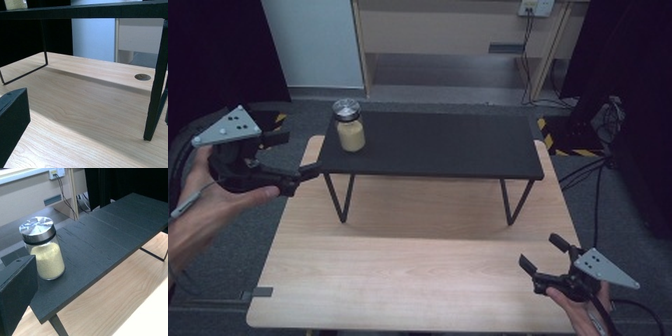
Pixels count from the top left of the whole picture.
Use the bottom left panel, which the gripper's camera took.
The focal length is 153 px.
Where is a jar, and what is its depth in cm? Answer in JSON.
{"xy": [41, 248], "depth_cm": 21.4}
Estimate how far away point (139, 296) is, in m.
0.441
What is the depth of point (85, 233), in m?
0.356
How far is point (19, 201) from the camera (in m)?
1.397
